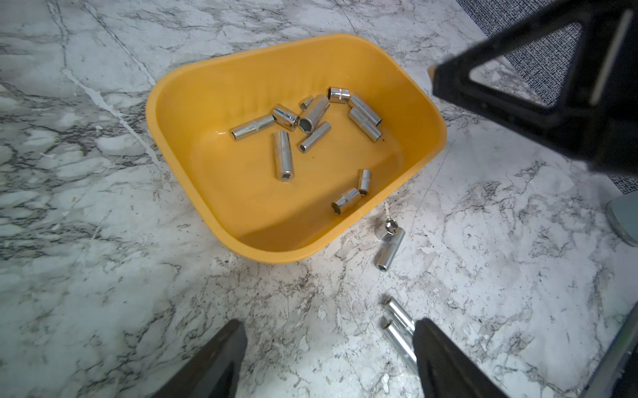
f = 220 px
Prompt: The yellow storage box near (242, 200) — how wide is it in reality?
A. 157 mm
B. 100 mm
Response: A

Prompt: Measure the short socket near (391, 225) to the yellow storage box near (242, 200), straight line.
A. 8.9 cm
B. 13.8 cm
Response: B

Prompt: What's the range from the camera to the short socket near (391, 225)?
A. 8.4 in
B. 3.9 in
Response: A

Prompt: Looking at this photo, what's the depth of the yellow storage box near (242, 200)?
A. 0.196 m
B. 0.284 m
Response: A

